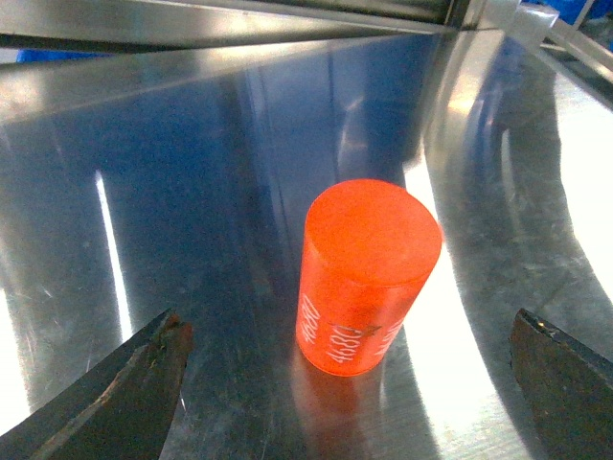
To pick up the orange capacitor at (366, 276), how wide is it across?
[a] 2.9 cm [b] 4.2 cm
[b]

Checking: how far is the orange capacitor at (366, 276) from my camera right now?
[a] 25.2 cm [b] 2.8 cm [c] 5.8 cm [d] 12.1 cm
[d]

